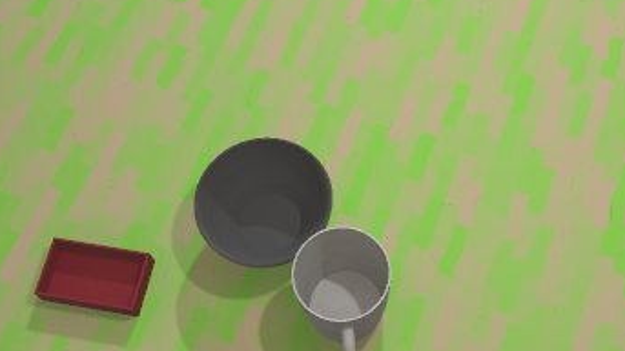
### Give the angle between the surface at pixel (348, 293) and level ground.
roughly 0 deg

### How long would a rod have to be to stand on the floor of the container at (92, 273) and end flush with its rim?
roughly 0.020 m

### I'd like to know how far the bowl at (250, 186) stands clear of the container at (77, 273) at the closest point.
roughly 0.059 m

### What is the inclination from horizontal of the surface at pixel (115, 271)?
roughly 0 deg

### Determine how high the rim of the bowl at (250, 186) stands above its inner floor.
roughly 0.056 m

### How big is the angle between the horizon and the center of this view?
roughly 66 deg

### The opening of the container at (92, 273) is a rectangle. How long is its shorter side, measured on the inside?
roughly 0.048 m

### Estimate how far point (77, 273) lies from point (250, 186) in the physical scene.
roughly 0.173 m

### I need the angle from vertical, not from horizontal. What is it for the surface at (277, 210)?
roughly 90 deg

